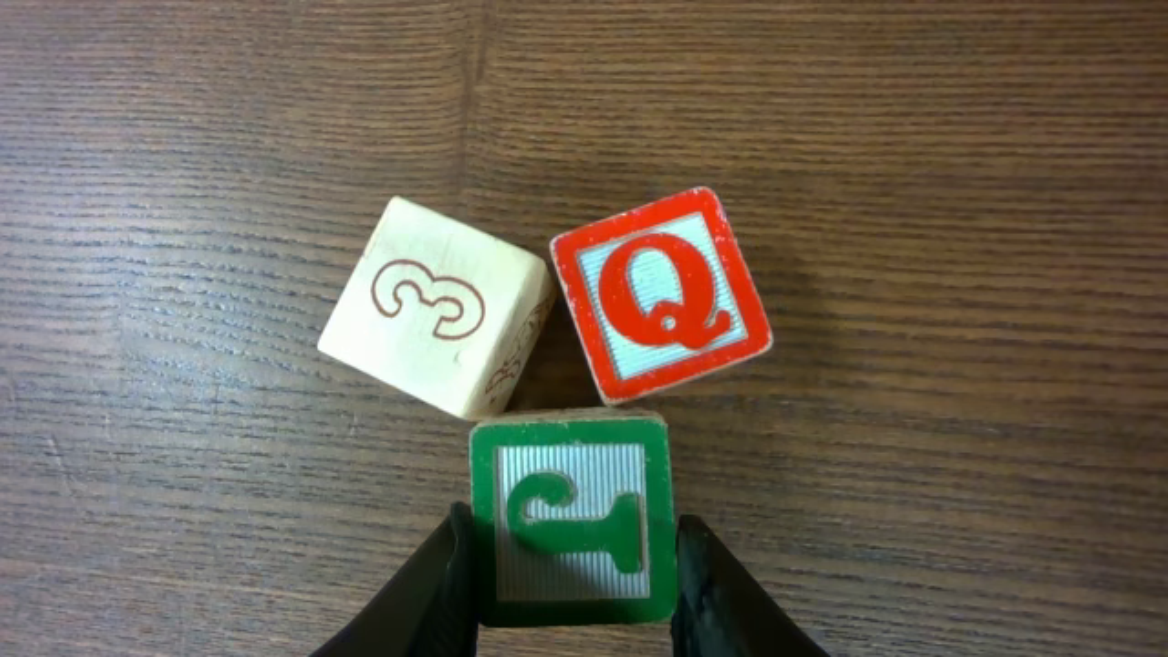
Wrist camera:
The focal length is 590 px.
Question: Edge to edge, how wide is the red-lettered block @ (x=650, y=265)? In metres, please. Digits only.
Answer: 0.030

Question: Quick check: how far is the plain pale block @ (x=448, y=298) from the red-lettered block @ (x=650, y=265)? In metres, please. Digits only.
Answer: 0.034

